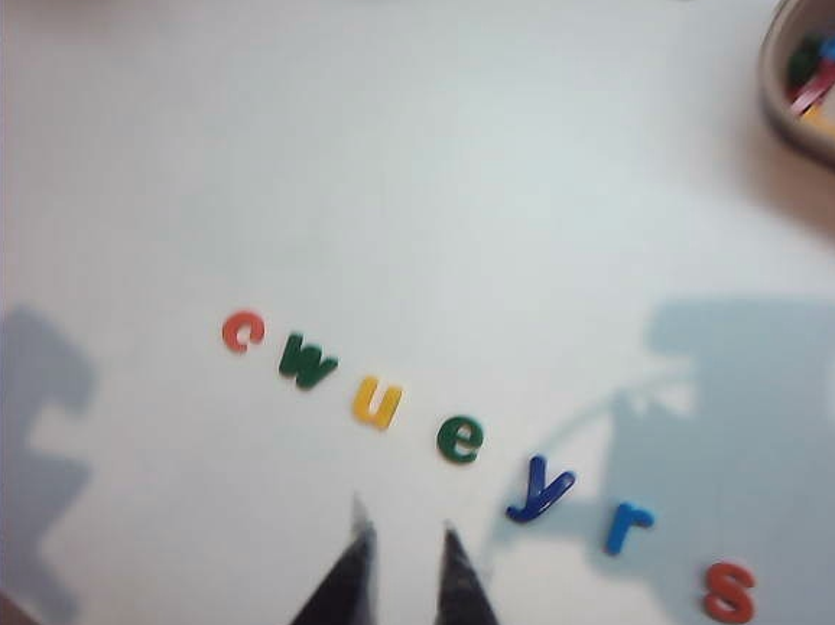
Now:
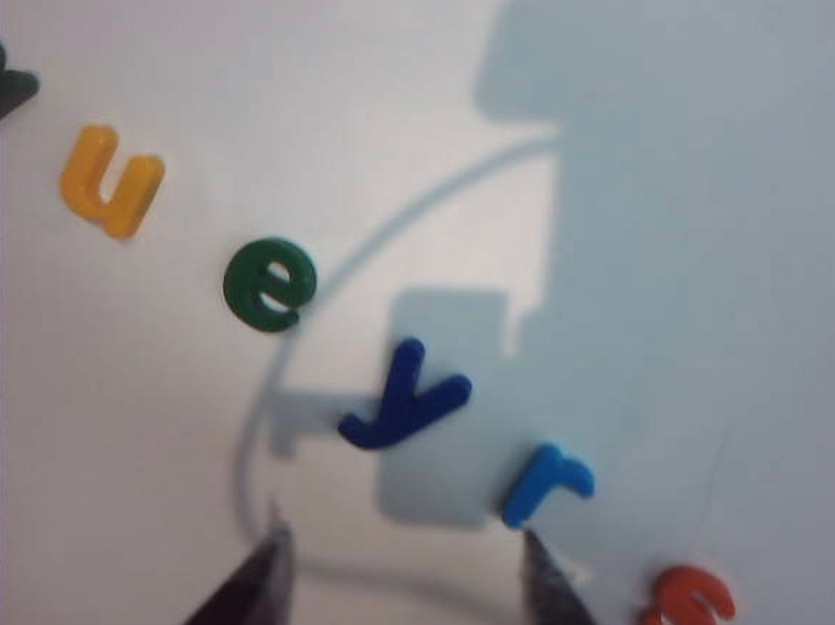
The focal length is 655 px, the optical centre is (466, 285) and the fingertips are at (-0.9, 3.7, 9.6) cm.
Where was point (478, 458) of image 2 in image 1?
[587, 519]
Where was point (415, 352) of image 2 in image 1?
[540, 462]
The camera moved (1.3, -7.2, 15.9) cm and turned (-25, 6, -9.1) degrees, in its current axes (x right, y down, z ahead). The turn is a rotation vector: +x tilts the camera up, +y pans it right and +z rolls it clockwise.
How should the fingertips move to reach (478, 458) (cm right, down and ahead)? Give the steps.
Same point in image 1: (587, 519)
Lens distortion: small
Without the rotation = (587, 519) rotated by (25, -6, 9.1) degrees = (498, 233)
Parallax in y = 233 − 458 = -225 px
Pixels from centre = 233 − 285 = -52 px
Depth = (focal length × move down − pixels from centre × move ahead) ÷ parallax = (655 × (-7.2) − (-52) × 15.9) ÷ (-225) = (-4716 − (-826.8)) ÷ (-225) = -3889.2 ÷ (-225) = 17.3 cm
Right of the camera = (x − centre x) × depth ÷ focal length = (478 − 466) × 17.3 ÷ 655 = 0.3 cm
Down from the camera = (y − centre y) × depth ÷ focal length = (458 − 285) × 17.3 ÷ 655 = 4.6 cm
Offset = (right, down, depth) − fingertips = (0.3, 4.6, 17.3) − (-0.9, 3.7, 9.6) = (1.2, 0.9, 7.7) cm
Would the fingertips close on that exact spot? no
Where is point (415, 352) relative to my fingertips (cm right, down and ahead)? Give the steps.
Same point in image 1: (540, 462)
Lens distortion: small
Without the rotation = (540, 462) rotated by (25, -6, 9.1) degrees = (464, 175)
Parallax in y = 175 − 352 = -177 px
Pixels from centre = 175 − 285 = -110 px
Depth = (focal length × move down − pixels from centre × move ahead) ÷ parallax = (655 × (-7.2) − (-110) × 15.9) ÷ (-177) = (-4716 − (-1749)) ÷ (-177) = -2967 ÷ (-177) = 16.8 cm
Right of the camera = (x − centre x) × depth ÷ focal length = (415 − 466) × 16.8 ÷ 655 = -1.3 cm
Down from the camera = (y − centre y) × depth ÷ focal length = (352 − 285) × 16.8 ÷ 655 = 1.7 cm
Offset = (right, down, depth) − fingertips = (-1.3, 1.7, 16.8) − (-0.9, 3.7, 9.6) = (-0.4, -2.0, 7.2) cm
Would the fingertips close on that exact spot? no
